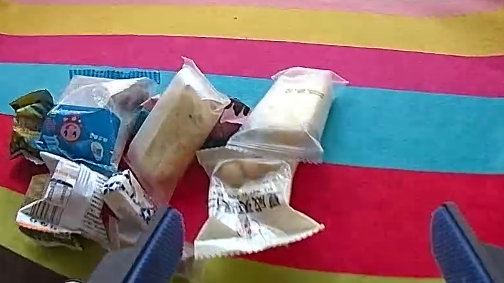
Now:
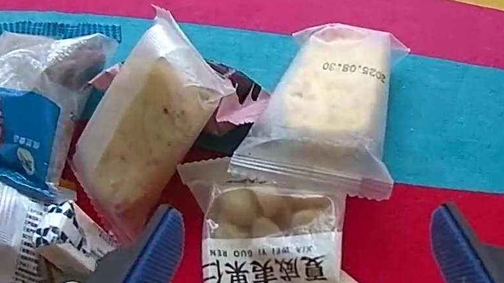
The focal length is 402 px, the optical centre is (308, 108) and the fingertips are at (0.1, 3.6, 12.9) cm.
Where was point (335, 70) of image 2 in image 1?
[292, 93]
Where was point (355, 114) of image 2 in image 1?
[303, 115]
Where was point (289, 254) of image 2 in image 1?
[260, 193]
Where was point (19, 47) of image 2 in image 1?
[89, 83]
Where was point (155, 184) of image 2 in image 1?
[182, 162]
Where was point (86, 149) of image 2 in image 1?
[138, 144]
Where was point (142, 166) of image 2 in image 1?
[174, 151]
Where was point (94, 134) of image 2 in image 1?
[143, 134]
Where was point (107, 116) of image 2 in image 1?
[152, 123]
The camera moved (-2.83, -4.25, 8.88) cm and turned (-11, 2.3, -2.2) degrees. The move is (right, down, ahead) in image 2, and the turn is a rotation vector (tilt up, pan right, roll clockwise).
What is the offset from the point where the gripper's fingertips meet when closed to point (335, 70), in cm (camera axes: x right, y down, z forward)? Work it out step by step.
In image 1: (292, 93)
Lens distortion: small
With the camera's turn undone = (292, 93) rotated by (11, -2.3, 2.2) degrees = (277, 13)
Disparity in x = 277 - 335 = -58 px
Pixels from centre = 277 - 308 = -31 px
Depth = (focal length · move right - pixels from centre · move ahead) / disparity = (402 · (-2.83) - (-31) · 8.88) / (-58) = (-1137.66 - (-275.28)) / (-58) = -862.38 / (-58) = 14.9 cm
Right of the camera = (x - centre x) · depth / focal length = (335 - 308) · 14.9 / 402 = 1.0 cm
Down from the camera = (y - centre y) · depth / focal length = (70 - 108) · 14.9 / 402 = -1.4 cm
Offset = (right, down, depth) - fingertips = (1.0, -1.4, 14.9) - (0.1, 3.6, 12.9) = (0.9, -5.0, 2.0) cm
Would the fingertips close on that exact spot? no
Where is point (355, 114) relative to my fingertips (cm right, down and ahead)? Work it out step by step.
In image 1: (303, 115)
Lens distortion: small
With the camera's turn undone = (303, 115) rotated by (11, -2.3, 2.2) degrees = (288, 37)
Disparity in y = 37 - 114 = -77 px
Pixels from centre = 37 - 108 = -71 px
Depth = (focal length · move down - pixels from centre · move ahead) / disparity = (402 · (-4.25) - (-71) · 8.88) / (-77) = (-1708.5 - (-630.48)) / (-77) = -1078.02 / (-77) = 14.0 cm
Right of the camera = (x - centre x) · depth / focal length = (355 - 308) · 14.0 / 402 = 1.6 cm
Down from the camera = (y - centre y) · depth / focal length = (114 - 108) · 14.0 / 402 = 0.2 cm
Offset = (right, down, depth) - fingertips = (1.6, 0.2, 14.0) - (0.1, 3.6, 12.9) = (1.5, -3.4, 1.1) cm
Would the fingertips close on that exact spot? no
